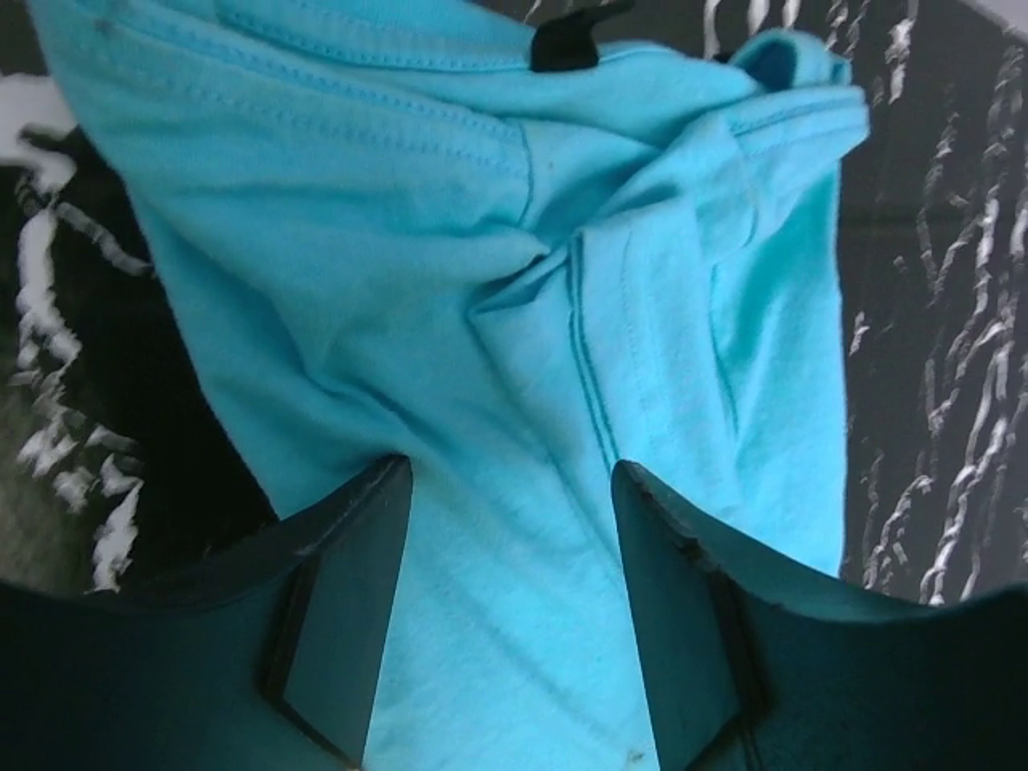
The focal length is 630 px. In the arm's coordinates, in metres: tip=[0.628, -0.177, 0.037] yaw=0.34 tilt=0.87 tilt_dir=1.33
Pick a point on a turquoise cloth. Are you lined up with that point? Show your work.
Turquoise cloth: pixel (469, 264)
Going straight down, the gripper lands at: (493, 465)
Gap right in the image ≈ -0.007 m
Gap up in the image ≈ 0.048 m
Image right, in the arm's axes = (cos(yaw), sin(yaw)) = (cos(0.34), sin(0.34)) = (0.943, 0.333)
Image up, in the arm's axes = (-sin(yaw), cos(yaw)) = (-0.333, 0.943)
Move = gap right × image right + gap up × image up = -0.007 × (0.943, 0.333) + 0.048 × (-0.333, 0.943) = (-0.023, 0.043) m
Target = tip + move = (0.628, -0.177) + (-0.023, 0.043) = (0.605, -0.134) m
Distance to move = √((-0.023)² + 0.043²) = 0.049 m
Lined up (within 0.02 m)? 0.049 ≥ 0.02, so no
